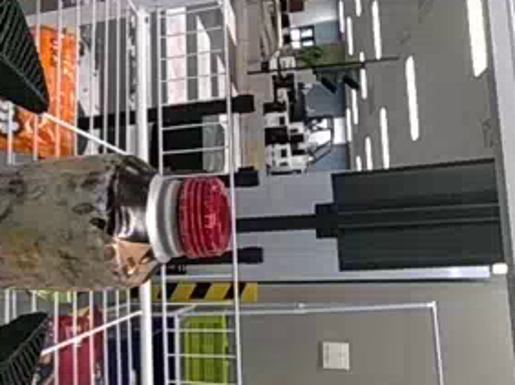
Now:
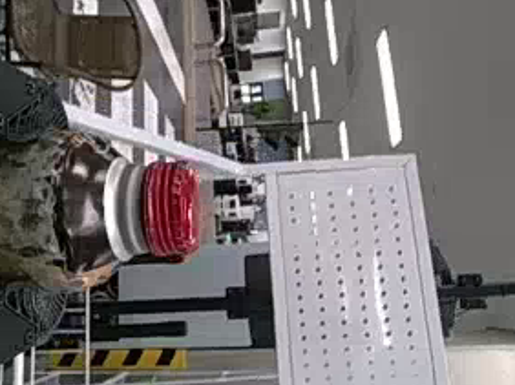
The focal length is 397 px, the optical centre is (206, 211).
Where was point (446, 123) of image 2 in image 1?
out of view
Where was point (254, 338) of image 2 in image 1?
[342, 259]
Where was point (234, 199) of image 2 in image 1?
[285, 148]
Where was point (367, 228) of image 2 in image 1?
out of view
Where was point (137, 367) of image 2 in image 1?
[205, 300]
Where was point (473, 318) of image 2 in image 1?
out of view
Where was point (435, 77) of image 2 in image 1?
out of view
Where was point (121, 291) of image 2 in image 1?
hidden
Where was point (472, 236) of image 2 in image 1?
out of view
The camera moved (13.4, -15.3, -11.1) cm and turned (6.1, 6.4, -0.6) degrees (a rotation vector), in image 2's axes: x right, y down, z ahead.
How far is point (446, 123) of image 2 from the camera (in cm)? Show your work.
In image 1: out of view, so can't triangulate
Depth by eye ≈ 315.9 cm
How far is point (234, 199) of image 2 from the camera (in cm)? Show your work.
In image 1: (285, 148)
Lens distortion: small
Without the rotation = (285, 148) rotated by (-6.1, -6.4, 0.6) degrees = (239, 192)
Disparity in y = 192 − 199 = -7 px, too small to triangulate
Depth by eye ≈ 923.7 cm
